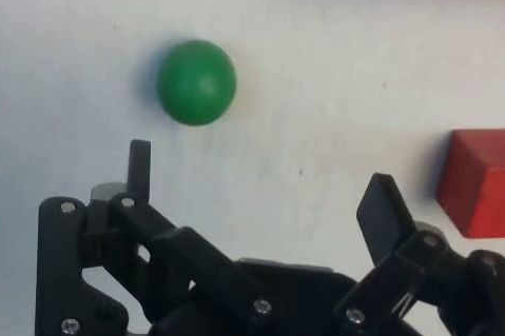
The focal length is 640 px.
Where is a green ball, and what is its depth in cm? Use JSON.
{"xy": [196, 75], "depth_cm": 32.9}
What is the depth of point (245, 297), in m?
0.142
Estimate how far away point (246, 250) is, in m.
0.441
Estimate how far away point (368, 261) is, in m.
0.452
